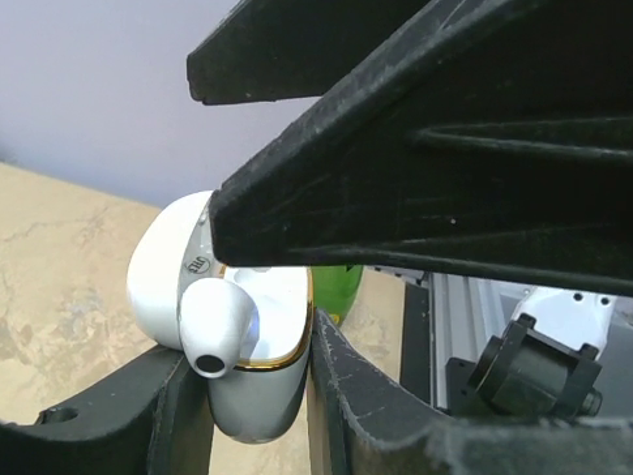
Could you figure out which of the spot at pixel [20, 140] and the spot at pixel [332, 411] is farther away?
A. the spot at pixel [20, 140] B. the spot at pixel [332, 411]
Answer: A
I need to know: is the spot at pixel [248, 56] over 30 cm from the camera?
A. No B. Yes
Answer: A
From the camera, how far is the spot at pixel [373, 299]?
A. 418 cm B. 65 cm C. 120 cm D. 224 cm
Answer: B
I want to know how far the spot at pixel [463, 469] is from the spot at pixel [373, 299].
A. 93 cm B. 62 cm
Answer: B
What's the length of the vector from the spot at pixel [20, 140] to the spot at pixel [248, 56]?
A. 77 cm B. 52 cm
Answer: A
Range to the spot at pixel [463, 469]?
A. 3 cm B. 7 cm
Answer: A
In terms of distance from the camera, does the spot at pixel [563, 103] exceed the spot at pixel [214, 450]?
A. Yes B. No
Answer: B
